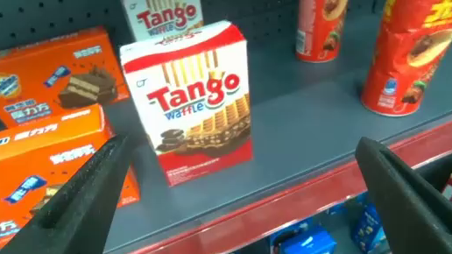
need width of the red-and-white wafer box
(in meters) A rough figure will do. 0.10 m
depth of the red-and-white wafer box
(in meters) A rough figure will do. 0.25 m
